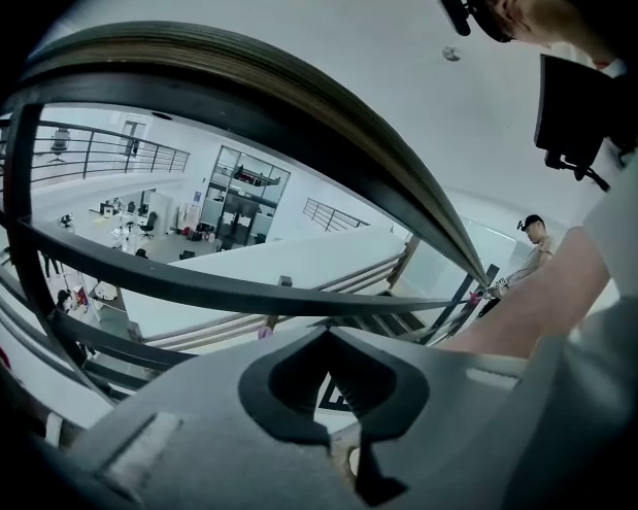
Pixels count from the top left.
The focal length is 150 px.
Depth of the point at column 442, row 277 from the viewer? 325.8 centimeters
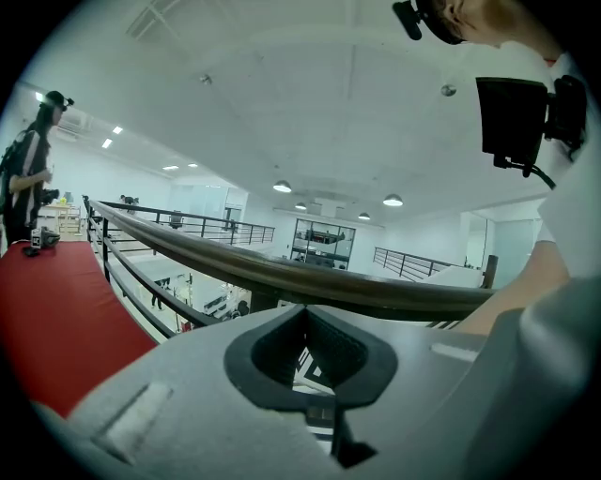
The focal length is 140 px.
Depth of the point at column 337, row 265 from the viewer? 743.2 centimeters
